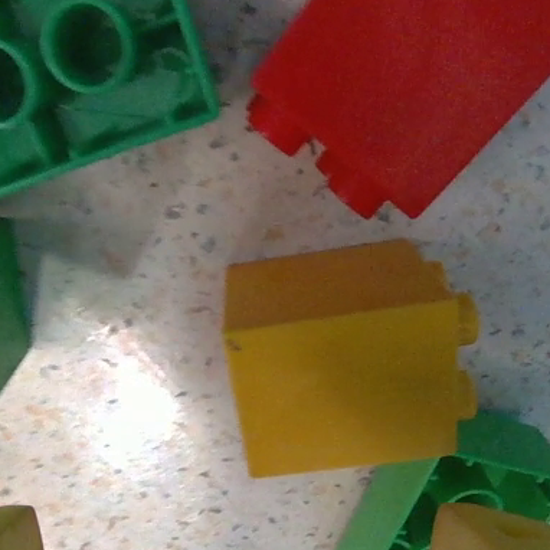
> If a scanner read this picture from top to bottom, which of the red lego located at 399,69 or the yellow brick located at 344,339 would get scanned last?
the yellow brick
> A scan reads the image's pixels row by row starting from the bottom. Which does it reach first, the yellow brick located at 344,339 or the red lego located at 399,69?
the yellow brick
